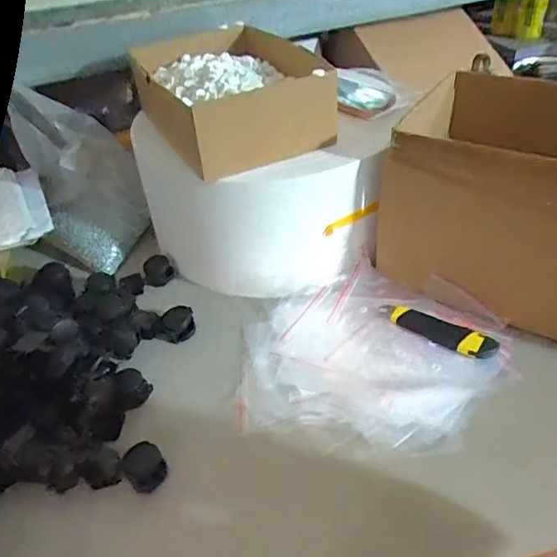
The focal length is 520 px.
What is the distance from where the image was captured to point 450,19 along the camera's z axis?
1.207 meters

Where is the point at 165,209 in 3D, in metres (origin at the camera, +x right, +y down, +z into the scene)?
(-0.167, -0.101, 0.771)

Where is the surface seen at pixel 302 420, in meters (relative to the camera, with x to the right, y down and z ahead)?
(0.028, 0.168, 0.621)

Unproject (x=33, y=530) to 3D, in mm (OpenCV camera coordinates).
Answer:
(-253, 260, 539)

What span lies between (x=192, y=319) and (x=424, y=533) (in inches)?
15.55

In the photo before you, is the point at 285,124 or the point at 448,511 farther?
the point at 285,124

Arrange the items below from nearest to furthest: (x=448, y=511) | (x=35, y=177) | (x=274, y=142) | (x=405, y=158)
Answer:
(x=448, y=511) → (x=405, y=158) → (x=274, y=142) → (x=35, y=177)

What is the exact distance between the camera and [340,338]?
0.719m

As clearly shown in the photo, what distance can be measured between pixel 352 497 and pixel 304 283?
1.094ft

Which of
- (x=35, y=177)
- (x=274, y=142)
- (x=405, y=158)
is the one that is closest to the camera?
(x=405, y=158)

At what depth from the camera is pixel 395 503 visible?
0.537 meters

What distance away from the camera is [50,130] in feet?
2.599

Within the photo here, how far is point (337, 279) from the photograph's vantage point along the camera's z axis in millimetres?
787

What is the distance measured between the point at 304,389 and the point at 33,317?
0.353 meters

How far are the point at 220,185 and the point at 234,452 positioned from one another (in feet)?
1.081

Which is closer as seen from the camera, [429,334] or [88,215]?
[429,334]

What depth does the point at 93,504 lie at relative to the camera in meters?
0.559

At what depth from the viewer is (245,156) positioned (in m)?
0.694

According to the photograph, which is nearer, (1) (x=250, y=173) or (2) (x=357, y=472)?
(2) (x=357, y=472)

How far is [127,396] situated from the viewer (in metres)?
0.637

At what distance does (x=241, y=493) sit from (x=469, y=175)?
43.8 cm

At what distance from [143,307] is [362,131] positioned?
0.424 metres

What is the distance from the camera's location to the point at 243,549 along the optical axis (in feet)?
1.661
